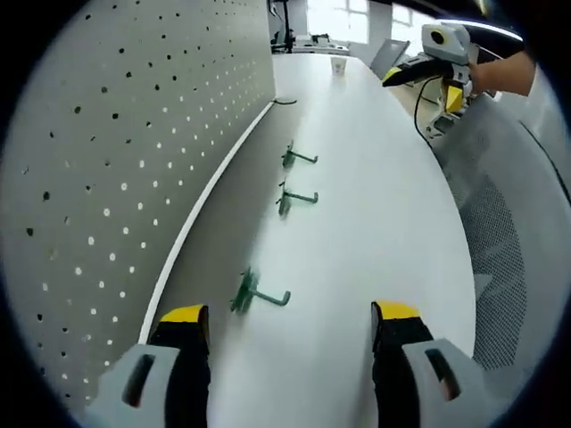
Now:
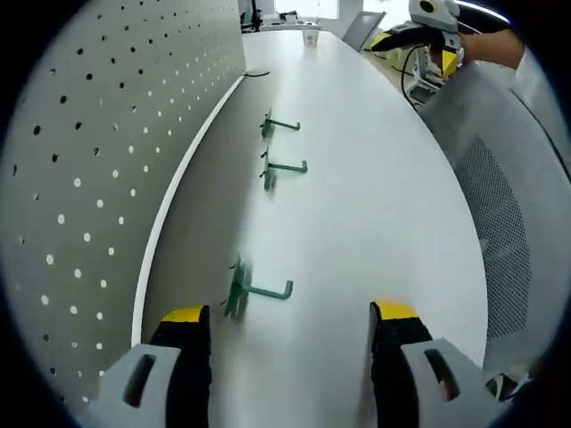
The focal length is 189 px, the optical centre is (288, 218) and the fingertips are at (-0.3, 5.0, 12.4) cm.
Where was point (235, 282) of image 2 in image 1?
[243, 286]
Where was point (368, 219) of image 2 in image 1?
[367, 246]
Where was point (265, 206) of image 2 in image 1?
[278, 228]
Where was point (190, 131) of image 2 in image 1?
[220, 154]
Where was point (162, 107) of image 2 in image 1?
[198, 132]
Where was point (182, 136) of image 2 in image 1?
[212, 158]
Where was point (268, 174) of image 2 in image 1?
[283, 201]
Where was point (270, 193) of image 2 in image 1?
[284, 217]
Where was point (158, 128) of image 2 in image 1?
[193, 150]
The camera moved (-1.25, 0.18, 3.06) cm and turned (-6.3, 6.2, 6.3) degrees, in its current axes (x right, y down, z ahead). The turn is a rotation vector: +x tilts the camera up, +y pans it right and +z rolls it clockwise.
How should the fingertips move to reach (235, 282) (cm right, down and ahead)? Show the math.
Same point in image 1: (243, 286)
Lens distortion: small
Corrected for the turn = (243, 286) rotated by (6.3, -6.2, -6.3) degrees = (229, 271)
Disparity in y = 271 - 282 = -11 px
Pixels from centre = 271 - 218 = 53 px
Depth = (focal length * move down - pixels from centre * move ahead) / disparity = (189 * 0.18 - 53 * 3.06) / (-11) = (34.02 - 162.18) / (-11) = -128.16 / (-11) = 11.7 cm
Right of the camera ≈ -3.5 cm
Down from the camera ≈ 4.2 cm
From the fingertips = (right, down, depth) - fingertips = (-3.5, 4.2, 11.7) - (-0.3, 5.0, 12.4) = (-3.2, -0.8, -0.7) cm
Would closing now pinch that exact spot? maybe
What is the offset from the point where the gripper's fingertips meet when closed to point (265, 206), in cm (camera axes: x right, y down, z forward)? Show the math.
Same point in image 1: (278, 228)
Lens distortion: small
Corrected for the turn = (278, 228) rotated by (6.3, -6.2, -6.3) degrees = (257, 209)
Disparity in x = 257 - 265 = -8 px, too small to triangulate
Estimated depth ≈ 16.4 cm
Right of the camera = (x - centre x) * depth / focal length = (265 - 288) * 16.4 / 189 = -2.0 cm
Down from the camera = (y - centre y) * depth / focal length = (206 - 218) * 16.4 / 189 = -1.0 cm
From the fingertips = (right, down, depth) - fingertips = (-2.0, -1.0, 16.4) - (-0.3, 5.0, 12.4) = (-1.7, -6.0, 4.0) cm
Would closing now pinch that exact spot? no
